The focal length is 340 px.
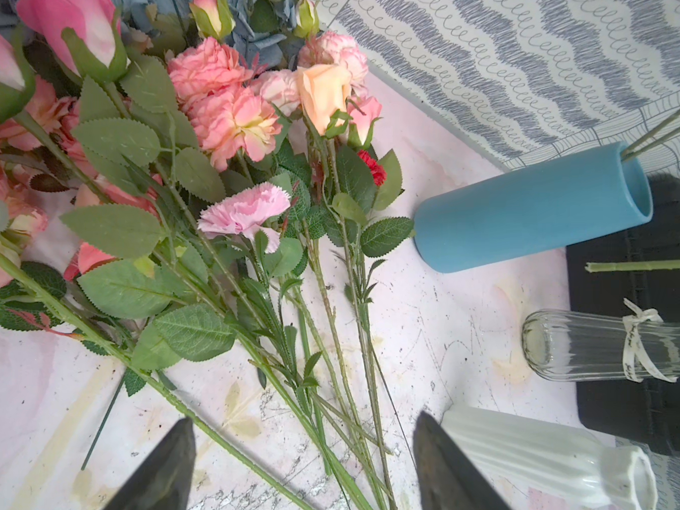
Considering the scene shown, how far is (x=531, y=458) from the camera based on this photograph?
35.4 centimetres

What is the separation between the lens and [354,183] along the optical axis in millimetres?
324

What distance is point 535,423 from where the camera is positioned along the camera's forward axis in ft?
1.237

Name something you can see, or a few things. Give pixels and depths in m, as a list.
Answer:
- blue vase (529, 210): 0.355 m

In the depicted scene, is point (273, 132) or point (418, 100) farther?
point (418, 100)

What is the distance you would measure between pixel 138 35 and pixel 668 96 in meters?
0.655

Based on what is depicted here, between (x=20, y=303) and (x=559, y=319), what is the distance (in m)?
0.646

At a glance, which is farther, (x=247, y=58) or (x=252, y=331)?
(x=247, y=58)

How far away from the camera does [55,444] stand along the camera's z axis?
21.6cm

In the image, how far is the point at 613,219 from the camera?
12.67 inches

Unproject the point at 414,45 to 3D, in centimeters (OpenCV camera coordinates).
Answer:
(10.0, -27.1, 47.0)

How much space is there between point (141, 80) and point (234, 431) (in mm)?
269

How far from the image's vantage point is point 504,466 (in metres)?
0.375

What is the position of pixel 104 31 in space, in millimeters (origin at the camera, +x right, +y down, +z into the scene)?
(-141, -125, 184)

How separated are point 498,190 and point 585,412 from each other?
0.477 metres

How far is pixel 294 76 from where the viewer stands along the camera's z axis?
11.54 inches

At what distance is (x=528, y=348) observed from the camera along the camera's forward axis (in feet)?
1.876

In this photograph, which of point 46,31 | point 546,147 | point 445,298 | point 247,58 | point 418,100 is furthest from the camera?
point 546,147
